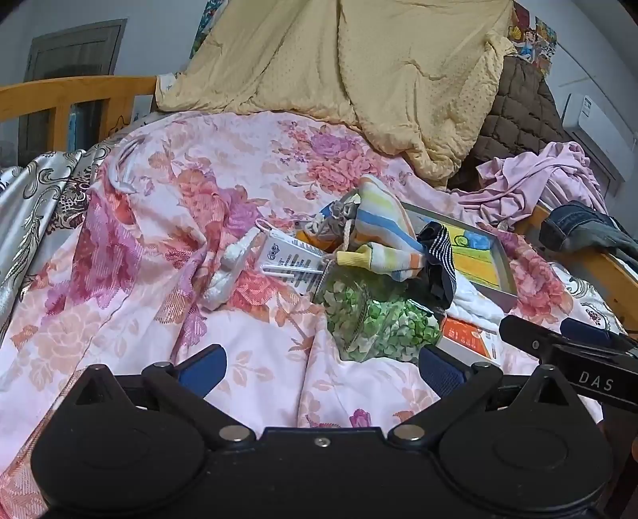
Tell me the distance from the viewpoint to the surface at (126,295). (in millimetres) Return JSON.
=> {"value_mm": 210}
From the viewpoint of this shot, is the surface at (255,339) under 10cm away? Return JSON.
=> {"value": false}
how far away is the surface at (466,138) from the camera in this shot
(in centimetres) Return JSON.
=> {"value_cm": 82.6}
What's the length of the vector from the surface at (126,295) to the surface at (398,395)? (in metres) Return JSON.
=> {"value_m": 0.254}
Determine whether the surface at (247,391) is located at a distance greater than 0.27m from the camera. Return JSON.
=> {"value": false}
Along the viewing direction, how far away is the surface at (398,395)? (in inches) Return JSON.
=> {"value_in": 9.9}
